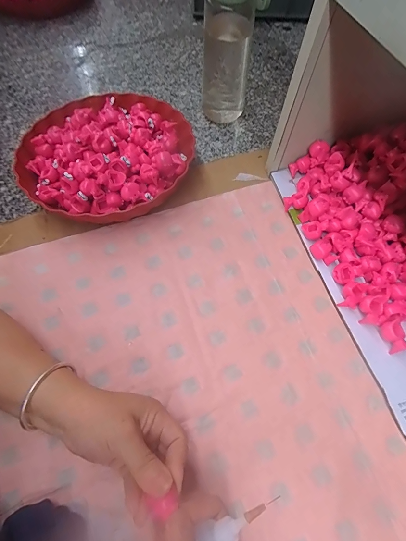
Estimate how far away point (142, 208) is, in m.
0.37
